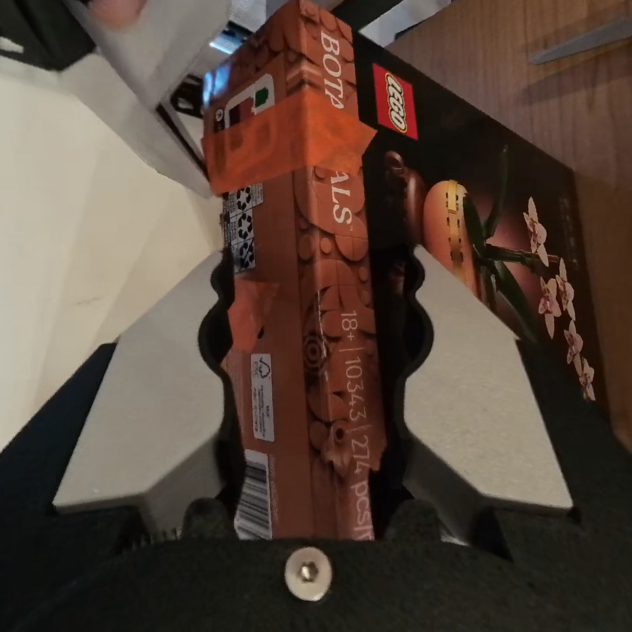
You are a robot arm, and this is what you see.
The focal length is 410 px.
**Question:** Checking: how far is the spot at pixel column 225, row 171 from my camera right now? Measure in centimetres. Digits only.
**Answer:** 15.5

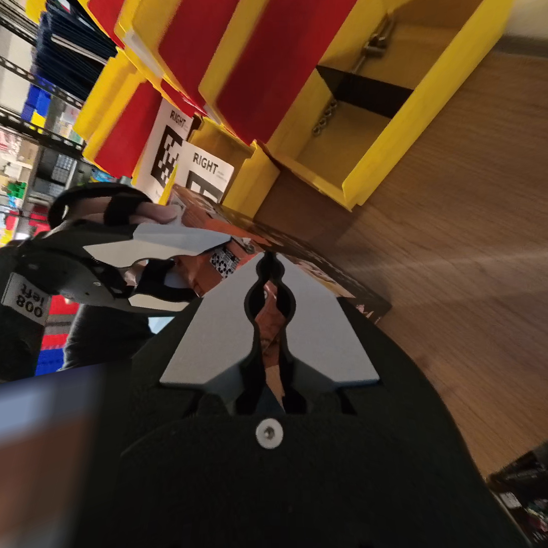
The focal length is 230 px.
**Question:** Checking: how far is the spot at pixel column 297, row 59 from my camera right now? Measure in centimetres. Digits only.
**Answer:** 31.8

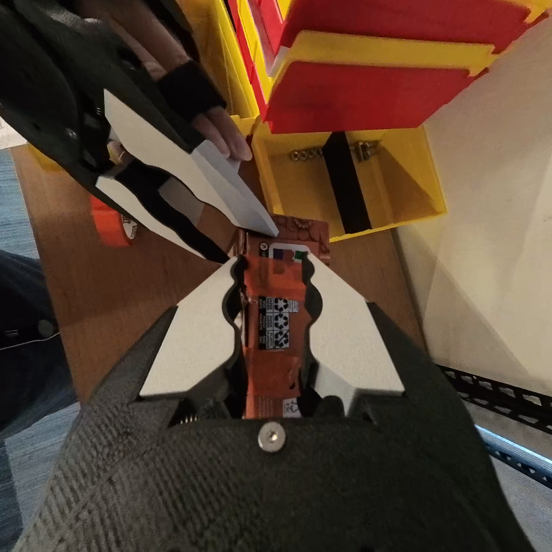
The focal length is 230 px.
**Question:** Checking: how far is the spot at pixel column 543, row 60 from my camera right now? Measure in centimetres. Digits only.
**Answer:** 26.8

